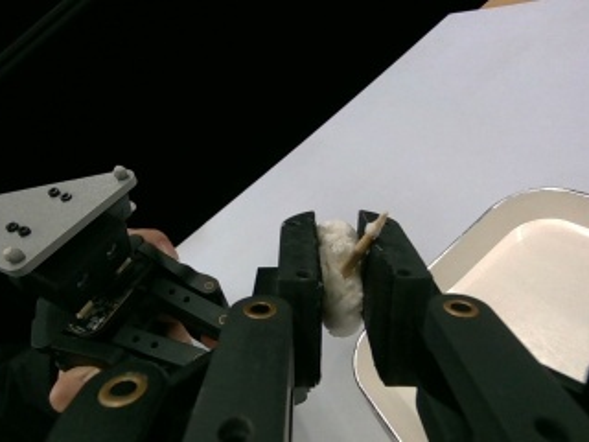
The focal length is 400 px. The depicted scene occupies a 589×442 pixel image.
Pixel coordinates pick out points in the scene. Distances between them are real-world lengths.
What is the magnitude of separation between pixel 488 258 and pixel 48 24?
1.103 m

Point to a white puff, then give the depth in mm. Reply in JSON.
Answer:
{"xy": [337, 277], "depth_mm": 93}

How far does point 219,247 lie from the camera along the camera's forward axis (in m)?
0.456

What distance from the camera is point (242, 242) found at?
1.418 feet

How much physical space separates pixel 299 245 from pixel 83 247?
11.6 centimetres

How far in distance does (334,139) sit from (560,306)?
33.4cm

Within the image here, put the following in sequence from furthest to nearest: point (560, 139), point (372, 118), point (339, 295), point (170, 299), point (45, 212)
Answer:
point (372, 118)
point (560, 139)
point (170, 299)
point (45, 212)
point (339, 295)

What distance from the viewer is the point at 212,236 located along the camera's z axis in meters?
0.489

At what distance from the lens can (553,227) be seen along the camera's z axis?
215 mm

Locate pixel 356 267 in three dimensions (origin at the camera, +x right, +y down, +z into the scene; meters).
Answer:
(0.015, 0.011, 0.095)

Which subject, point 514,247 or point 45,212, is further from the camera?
point 514,247

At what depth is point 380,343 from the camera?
0.082 m

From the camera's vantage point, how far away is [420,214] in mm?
292

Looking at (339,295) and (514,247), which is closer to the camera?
(339,295)

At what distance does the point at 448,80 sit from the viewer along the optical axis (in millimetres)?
409

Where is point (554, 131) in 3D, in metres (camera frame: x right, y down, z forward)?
(0.177, -0.061, 0.266)

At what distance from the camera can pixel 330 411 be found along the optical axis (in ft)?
0.730
